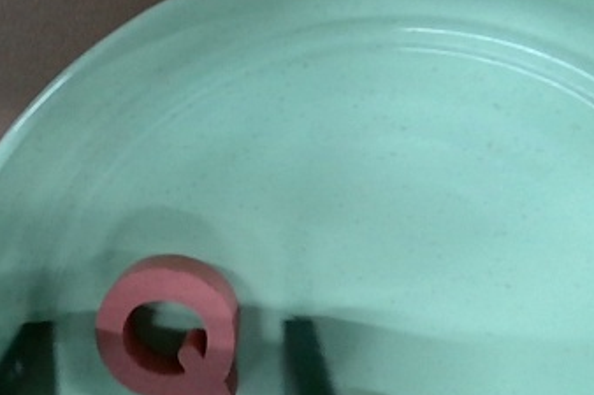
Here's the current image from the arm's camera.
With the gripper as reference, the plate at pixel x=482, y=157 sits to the right.
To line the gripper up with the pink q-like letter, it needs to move 0.8 cm right.
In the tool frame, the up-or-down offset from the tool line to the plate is 5.2 cm up.
